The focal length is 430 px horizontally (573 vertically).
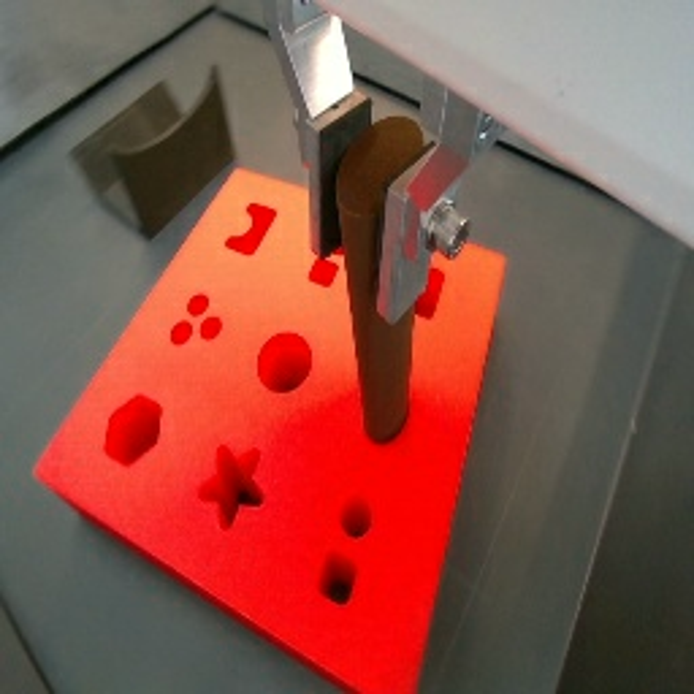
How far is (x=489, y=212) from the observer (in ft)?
1.296

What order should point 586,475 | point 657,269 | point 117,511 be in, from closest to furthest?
point 117,511 < point 586,475 < point 657,269

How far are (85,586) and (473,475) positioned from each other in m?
0.251

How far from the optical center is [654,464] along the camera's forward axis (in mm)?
248

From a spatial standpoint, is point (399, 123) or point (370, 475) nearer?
point (399, 123)

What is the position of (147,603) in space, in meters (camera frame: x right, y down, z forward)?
(-0.116, 0.115, 0.254)

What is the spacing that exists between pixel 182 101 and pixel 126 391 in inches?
14.03

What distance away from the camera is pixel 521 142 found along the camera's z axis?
0.434 m

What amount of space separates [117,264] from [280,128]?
20.7 cm

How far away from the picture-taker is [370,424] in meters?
0.226

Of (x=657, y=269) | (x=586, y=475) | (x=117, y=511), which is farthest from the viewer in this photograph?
(x=657, y=269)

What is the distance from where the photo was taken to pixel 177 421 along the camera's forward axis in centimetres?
25.3

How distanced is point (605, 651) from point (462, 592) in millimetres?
72

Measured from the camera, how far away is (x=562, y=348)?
32.2 centimetres

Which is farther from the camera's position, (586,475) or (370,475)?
(586,475)

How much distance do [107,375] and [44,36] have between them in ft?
1.396

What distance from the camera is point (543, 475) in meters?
0.278

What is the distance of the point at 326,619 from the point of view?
20.0 centimetres

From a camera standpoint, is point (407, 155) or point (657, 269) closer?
point (407, 155)

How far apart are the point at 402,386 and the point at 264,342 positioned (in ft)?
0.372

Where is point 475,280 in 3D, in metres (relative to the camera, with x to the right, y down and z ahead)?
(0.094, -0.036, 0.291)

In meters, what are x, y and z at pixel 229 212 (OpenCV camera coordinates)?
(-0.087, -0.082, 0.337)

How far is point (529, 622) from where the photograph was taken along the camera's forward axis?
0.239 meters
